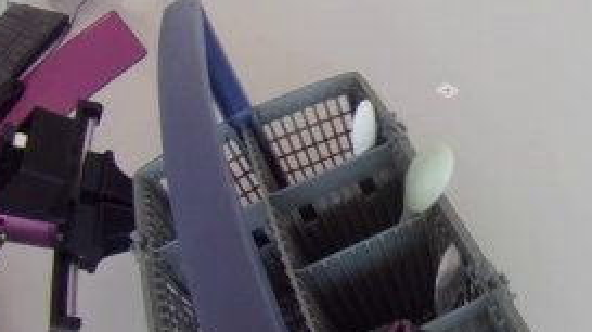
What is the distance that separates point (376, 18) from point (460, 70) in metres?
0.140

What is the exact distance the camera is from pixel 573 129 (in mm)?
355

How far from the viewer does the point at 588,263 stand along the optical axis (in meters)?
0.281

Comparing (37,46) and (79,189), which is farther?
(37,46)

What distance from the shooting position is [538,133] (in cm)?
36.4

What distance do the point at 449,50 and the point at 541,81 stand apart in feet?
0.326

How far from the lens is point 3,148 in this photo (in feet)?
0.790

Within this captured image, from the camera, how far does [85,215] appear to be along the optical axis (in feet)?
0.964

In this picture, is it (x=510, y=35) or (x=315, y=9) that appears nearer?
(x=510, y=35)

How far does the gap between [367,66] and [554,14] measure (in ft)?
0.695

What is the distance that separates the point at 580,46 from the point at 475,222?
23.4 centimetres

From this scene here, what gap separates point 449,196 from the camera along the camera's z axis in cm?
35.2

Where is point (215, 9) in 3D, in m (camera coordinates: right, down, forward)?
(-0.120, -0.220, 0.673)

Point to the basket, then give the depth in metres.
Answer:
[274, 211], 0.241 metres

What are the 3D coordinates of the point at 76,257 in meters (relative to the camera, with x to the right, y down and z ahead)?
(-0.141, 0.053, 0.288)

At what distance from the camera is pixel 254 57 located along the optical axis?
55.2cm

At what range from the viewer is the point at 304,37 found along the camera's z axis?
1.798 ft

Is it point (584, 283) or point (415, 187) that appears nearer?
point (415, 187)
